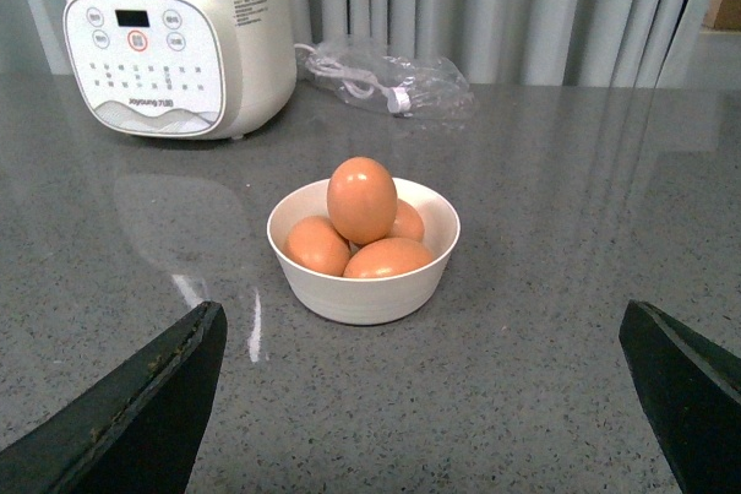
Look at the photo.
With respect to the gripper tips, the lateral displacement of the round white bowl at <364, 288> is 1.4 cm to the left.
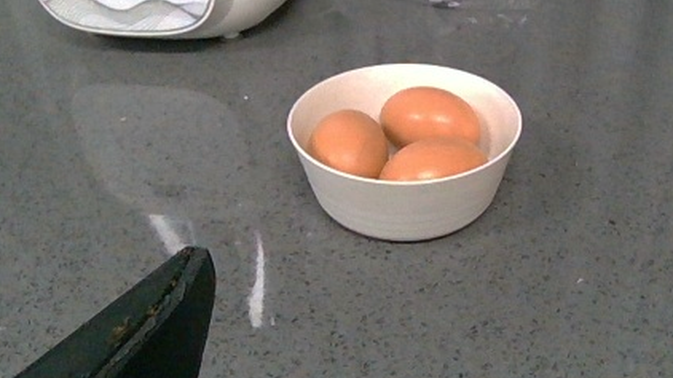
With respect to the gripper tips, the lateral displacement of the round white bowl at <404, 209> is 1.1 cm to the left.
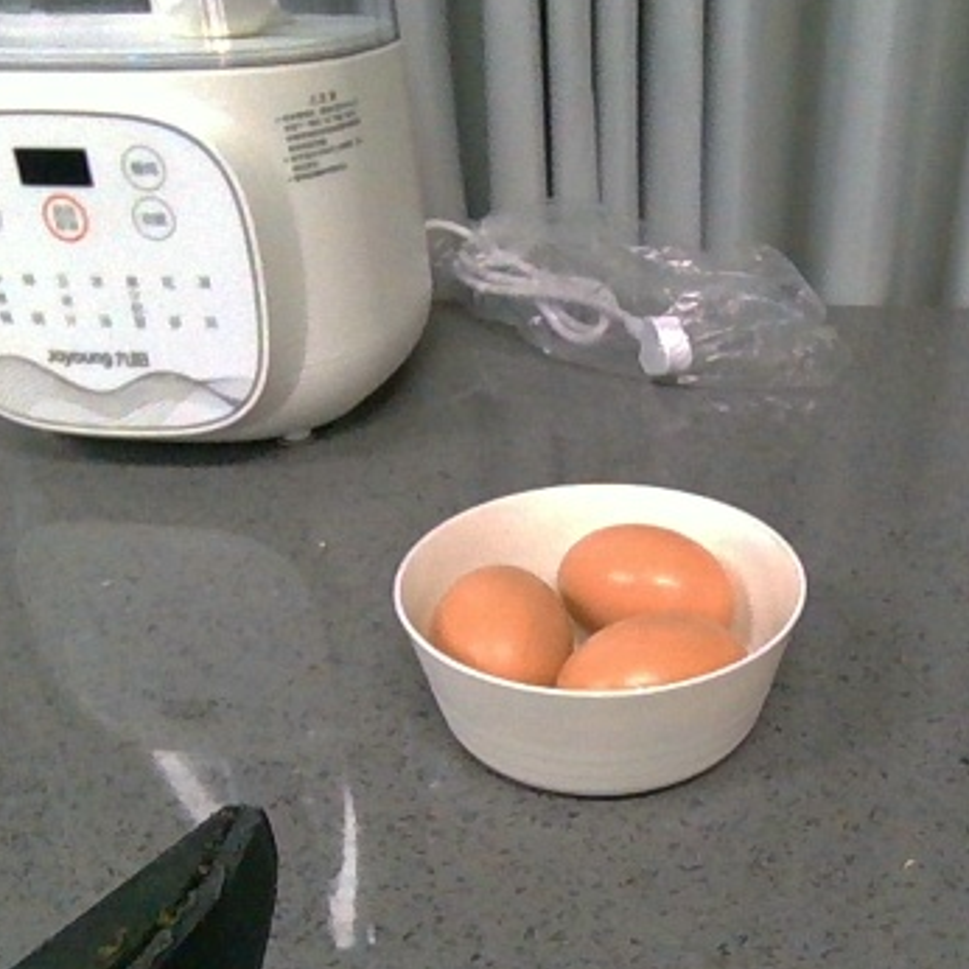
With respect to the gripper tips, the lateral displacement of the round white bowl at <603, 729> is 1.2 cm to the left.
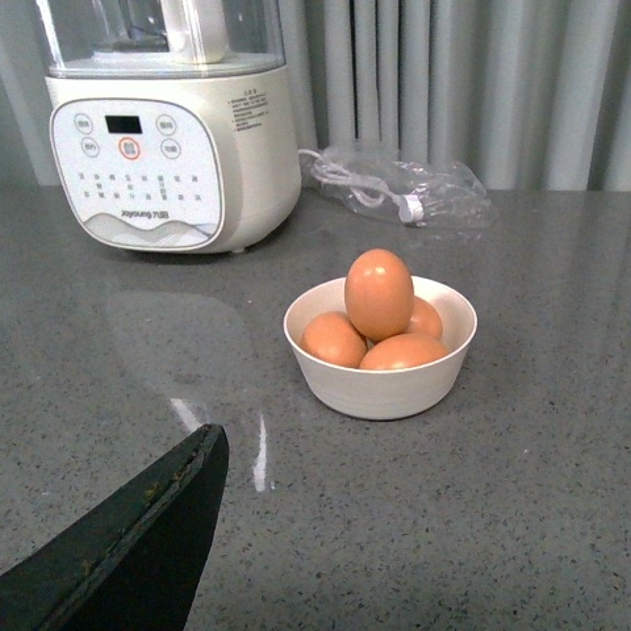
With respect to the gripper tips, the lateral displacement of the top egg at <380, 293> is 1.3 cm to the left.
